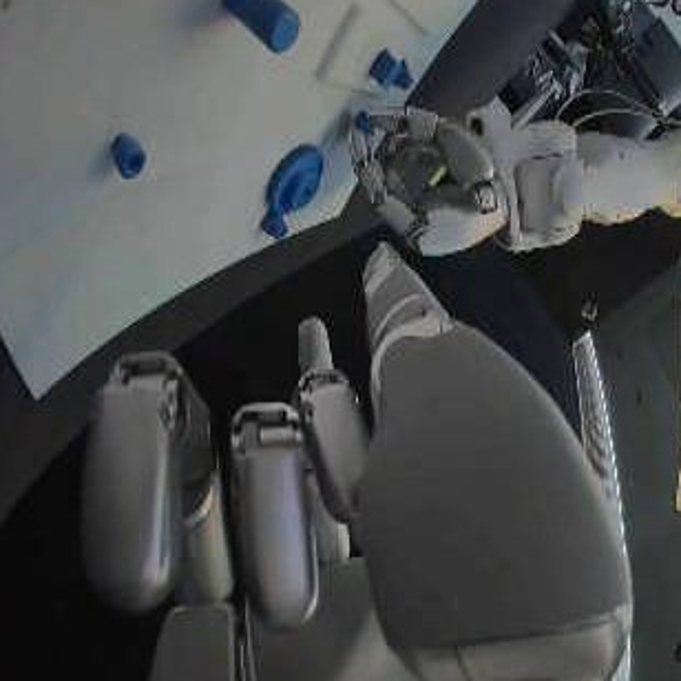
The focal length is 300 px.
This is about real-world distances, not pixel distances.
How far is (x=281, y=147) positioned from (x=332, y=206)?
17.6cm

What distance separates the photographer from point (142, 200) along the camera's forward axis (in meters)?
0.150

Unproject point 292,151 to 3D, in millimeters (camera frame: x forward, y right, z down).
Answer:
(238, -43, -128)

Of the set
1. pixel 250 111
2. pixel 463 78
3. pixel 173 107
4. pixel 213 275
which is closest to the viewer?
pixel 173 107

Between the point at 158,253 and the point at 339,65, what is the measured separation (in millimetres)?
166

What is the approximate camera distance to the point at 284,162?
238 millimetres

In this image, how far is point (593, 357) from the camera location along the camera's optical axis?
84.79 inches

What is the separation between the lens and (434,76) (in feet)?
1.022

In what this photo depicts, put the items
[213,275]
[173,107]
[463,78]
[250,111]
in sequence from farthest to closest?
[463,78] → [213,275] → [250,111] → [173,107]

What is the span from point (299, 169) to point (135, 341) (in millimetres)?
185

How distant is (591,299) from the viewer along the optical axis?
2.292m

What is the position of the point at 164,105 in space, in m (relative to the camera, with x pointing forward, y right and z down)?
(0.120, -0.089, -0.092)

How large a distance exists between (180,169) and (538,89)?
193.1 centimetres

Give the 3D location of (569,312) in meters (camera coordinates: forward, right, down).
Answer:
(2.476, 2.329, -0.288)

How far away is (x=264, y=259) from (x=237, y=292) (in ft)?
0.150

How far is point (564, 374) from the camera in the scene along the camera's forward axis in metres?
2.155

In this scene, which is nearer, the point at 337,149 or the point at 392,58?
the point at 392,58

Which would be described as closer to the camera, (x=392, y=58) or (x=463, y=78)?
(x=392, y=58)

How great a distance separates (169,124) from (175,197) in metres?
0.048

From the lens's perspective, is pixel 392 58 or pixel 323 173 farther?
pixel 323 173

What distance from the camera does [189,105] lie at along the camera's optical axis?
0.132m

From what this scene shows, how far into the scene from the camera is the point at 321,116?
0.231m

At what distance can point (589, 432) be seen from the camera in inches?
71.34
